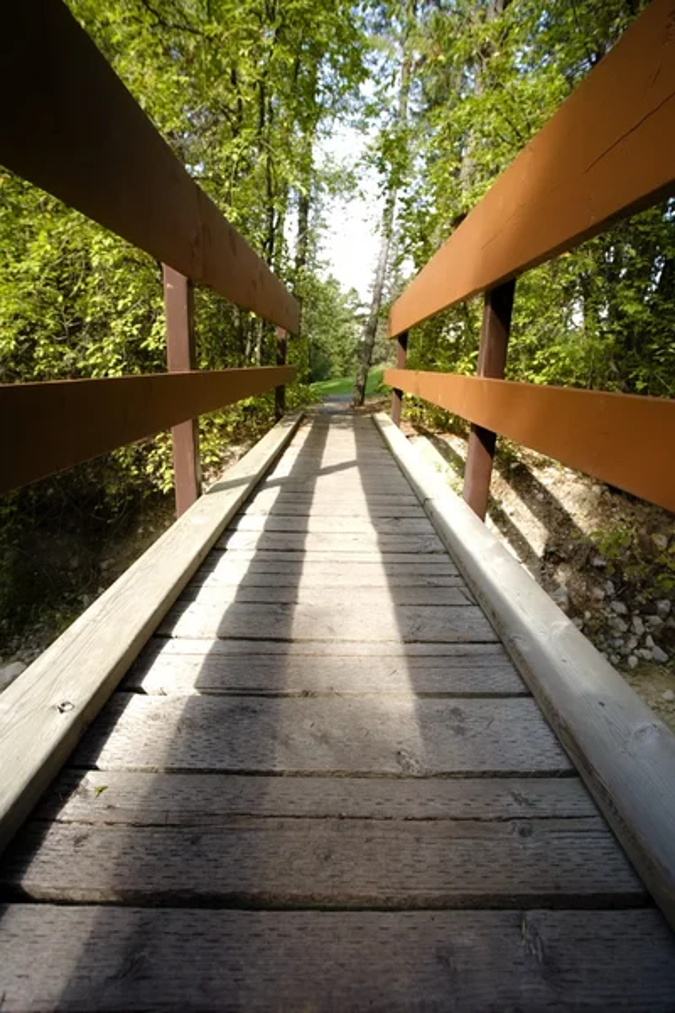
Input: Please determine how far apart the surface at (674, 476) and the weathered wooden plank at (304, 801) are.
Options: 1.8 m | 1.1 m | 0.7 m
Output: 1.1 m
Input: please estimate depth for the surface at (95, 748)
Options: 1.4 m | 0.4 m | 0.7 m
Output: 1.4 m
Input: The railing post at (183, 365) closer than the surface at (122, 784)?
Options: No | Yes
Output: No
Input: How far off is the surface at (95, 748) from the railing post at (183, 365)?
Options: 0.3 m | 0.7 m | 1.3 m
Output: 1.3 m
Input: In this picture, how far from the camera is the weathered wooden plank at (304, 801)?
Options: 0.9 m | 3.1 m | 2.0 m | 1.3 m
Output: 1.3 m
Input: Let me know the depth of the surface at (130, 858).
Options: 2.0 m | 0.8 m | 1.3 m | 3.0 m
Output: 1.3 m
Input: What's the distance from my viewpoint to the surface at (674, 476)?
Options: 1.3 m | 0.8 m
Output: 1.3 m
